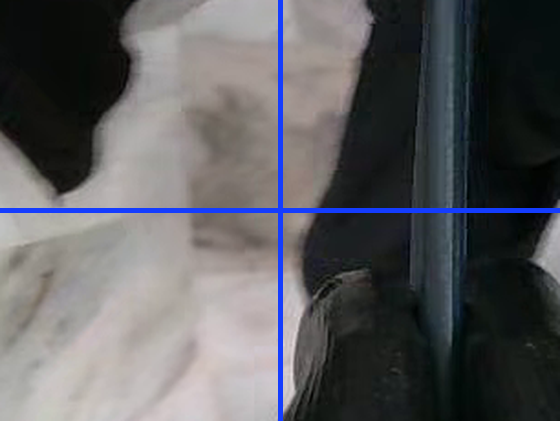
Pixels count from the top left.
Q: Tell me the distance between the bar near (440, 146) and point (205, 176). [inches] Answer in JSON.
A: {"answer_in": 35.0}
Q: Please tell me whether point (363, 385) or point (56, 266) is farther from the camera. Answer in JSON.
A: {"answer": "point (56, 266)"}
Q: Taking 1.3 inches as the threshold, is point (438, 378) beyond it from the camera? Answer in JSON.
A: {"answer": true}
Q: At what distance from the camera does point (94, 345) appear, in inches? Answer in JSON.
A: {"answer_in": 35.9}
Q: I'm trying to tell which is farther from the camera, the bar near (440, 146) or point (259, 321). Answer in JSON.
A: {"answer": "point (259, 321)"}
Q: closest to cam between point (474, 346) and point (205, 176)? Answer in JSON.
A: {"answer": "point (474, 346)"}
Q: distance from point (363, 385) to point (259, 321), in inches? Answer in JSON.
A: {"answer_in": 32.1}
